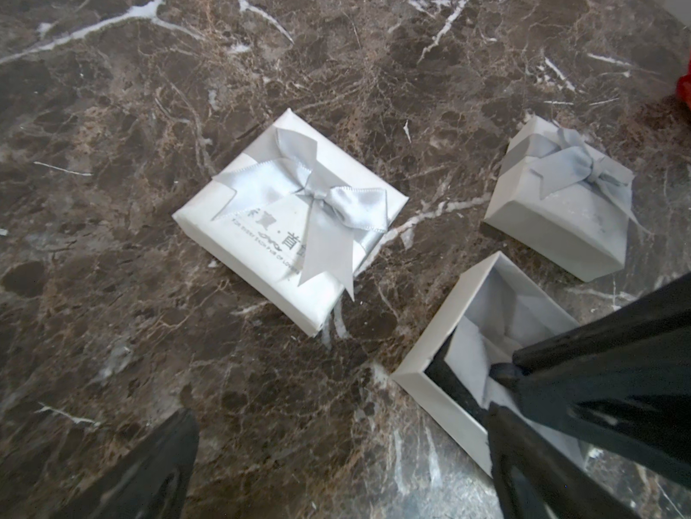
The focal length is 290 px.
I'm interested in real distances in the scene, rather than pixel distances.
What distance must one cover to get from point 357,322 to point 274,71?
16.8 centimetres

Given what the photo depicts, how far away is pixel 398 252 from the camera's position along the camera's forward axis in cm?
17.1

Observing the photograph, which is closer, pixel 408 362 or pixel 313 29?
pixel 408 362

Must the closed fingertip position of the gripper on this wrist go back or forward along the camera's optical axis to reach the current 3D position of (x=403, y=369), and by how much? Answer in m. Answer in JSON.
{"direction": "forward", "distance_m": 0.042}

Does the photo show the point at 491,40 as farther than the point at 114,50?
Yes

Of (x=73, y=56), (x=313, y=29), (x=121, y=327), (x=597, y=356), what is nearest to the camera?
(x=597, y=356)

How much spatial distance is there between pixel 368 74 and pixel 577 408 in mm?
219

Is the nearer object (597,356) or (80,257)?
(597,356)

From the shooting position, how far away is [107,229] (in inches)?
5.64

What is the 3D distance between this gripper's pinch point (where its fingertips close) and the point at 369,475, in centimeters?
5.5

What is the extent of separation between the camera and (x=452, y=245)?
0.180 meters

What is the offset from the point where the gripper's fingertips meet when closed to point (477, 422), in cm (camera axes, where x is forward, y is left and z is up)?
(1.7, -5.2, -0.9)

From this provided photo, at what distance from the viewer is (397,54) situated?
229 millimetres

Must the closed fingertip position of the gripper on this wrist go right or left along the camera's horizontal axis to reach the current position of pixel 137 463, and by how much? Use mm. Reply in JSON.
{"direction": "left", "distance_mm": 49}

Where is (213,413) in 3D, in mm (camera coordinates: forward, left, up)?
(127, 58, -63)

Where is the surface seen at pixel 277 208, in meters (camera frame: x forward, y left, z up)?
(0.123, 0.029, 0.020)

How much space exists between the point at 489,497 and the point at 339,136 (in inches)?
7.86

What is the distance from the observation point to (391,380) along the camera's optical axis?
14.6cm

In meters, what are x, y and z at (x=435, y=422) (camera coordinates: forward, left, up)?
(0.143, -0.044, -0.074)

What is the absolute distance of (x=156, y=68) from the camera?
18.1cm

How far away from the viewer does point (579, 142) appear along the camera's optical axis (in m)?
0.183

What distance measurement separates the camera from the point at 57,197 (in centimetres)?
14.4

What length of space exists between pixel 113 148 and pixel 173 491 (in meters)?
0.161

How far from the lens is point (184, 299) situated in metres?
0.140

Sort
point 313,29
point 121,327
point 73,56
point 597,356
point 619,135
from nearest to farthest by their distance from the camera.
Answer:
point 597,356 < point 121,327 < point 73,56 < point 313,29 < point 619,135

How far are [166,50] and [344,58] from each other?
0.120m

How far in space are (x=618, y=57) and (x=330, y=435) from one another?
41.1cm
